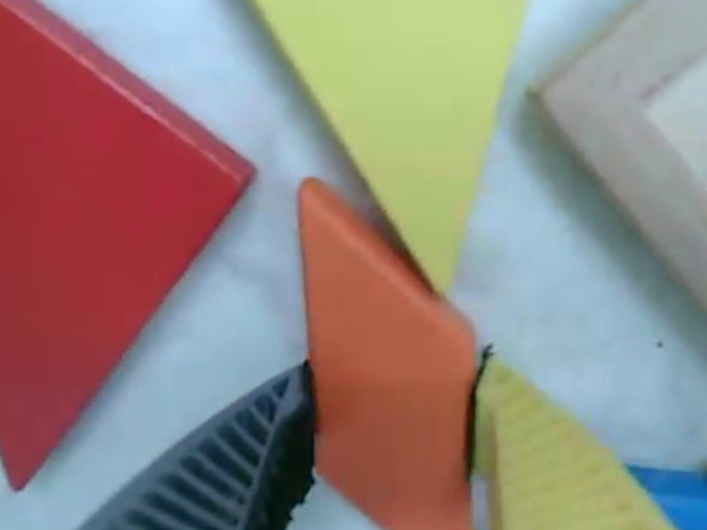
(1) What depth does the camera see the yellow triangle at (388, 5) at?
A. 14.3 cm B. 9.4 cm C. 6.2 cm
Solution: B
(2) Straight-line distance, the yellow triangle at (388, 5) to the red triangle at (32, 176)?
A. 7.9 cm B. 5.3 cm
Solution: B
(3) The surface at (43, 373) — depth?
A. 16.5 cm B. 23.4 cm C. 11.6 cm
Solution: C
(4) Checking: how far is the surface at (264, 380) from my camera right now?
A. 23.6 cm B. 45.6 cm C. 12.2 cm
Solution: C
(5) What's the camera's distance to the red triangle at (32, 176)?
A. 48.4 cm B. 103.8 cm C. 22.6 cm D. 10.5 cm
Solution: D
(6) Length of the straight line joining the surface at (611, 419) and the surface at (43, 373)?
A. 8.9 cm B. 16.3 cm
Solution: A
(7) Report the depth value at the surface at (636, 166).
A. 10.0 cm B. 2.1 cm C. 4.6 cm
Solution: A
